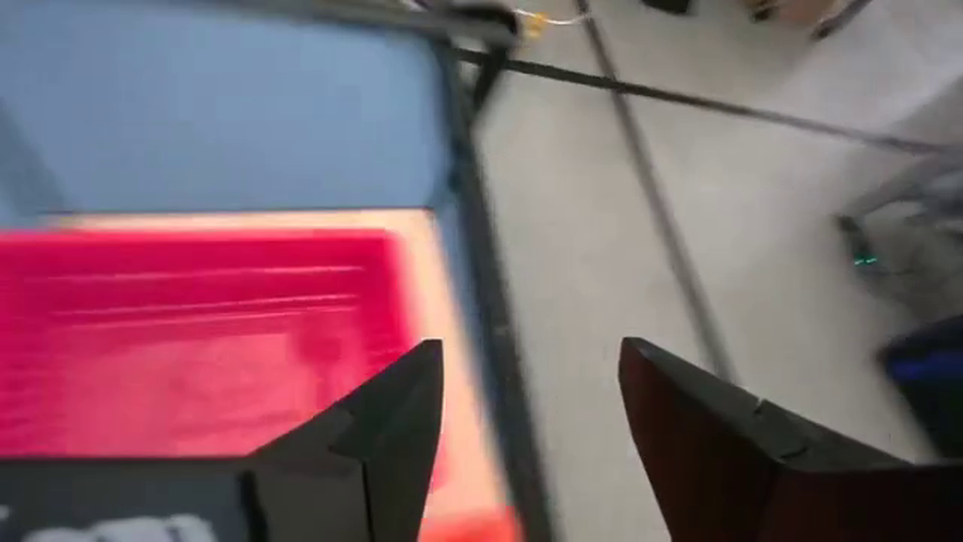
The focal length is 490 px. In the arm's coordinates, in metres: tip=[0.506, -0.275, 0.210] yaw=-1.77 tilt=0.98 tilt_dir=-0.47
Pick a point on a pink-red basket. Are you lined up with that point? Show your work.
Pink-red basket: pixel (196, 331)
Spot straight below the gripper: (360, 492)
Error right in the picture: about -0.094 m
Error up in the picture: about 0.053 m
Picture right, in the arm's axes = (cos(yaw), sin(yaw)) = (cos(-1.77), sin(-1.77)) = (-0.198, -0.980)
Picture up, in the arm's axes = (-sin(yaw), cos(yaw)) = (0.980, -0.198)
Move = error right * picture right + error up * picture up = -0.094 * (-0.198, -0.980) + 0.053 * (0.980, -0.198) = (0.071, 0.082) m
New position = tip + move = (0.506, -0.275) + (0.071, 0.082) = (0.577, -0.193) m
Length of the move = sqrt(0.071^2 + 0.082^2) = 0.108 m
Lined up (within 0.02 m)? 0.108 >= 0.02, so no
